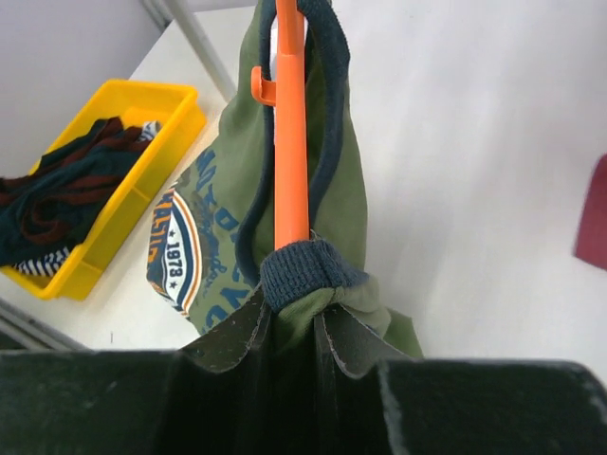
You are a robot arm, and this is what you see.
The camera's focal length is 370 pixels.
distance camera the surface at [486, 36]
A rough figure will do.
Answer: 20 inches
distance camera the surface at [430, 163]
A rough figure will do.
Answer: 17 inches
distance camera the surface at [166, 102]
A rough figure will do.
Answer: 25 inches
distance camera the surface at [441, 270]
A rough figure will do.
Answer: 15 inches
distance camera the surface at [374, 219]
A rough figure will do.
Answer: 17 inches
